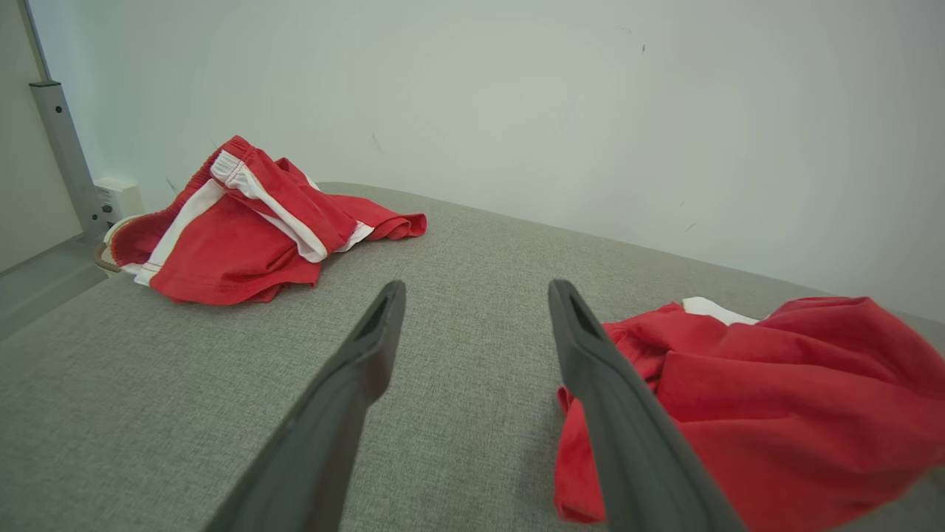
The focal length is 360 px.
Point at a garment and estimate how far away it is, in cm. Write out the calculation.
Pixel: (241, 239)
Edges: (225, 143), (290, 282)
Size in pixels = √((290 - 225)² + (282 - 143)²) = 153 px
Physical size ≈ 10.5 cm
Distance = focal length × physical size / size in pixels = 360 × 10.5 / 153 = 24.7 cm
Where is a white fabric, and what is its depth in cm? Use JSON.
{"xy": [703, 304], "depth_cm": 30.8}
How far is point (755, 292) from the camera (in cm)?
38.1
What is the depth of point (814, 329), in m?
0.208
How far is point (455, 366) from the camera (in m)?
0.221
